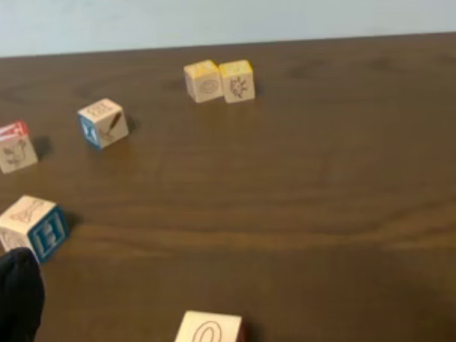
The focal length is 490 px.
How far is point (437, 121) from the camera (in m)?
0.433
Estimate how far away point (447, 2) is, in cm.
57.5
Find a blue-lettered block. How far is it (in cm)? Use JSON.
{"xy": [30, 226], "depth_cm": 31.3}
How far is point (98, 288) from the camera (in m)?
0.303
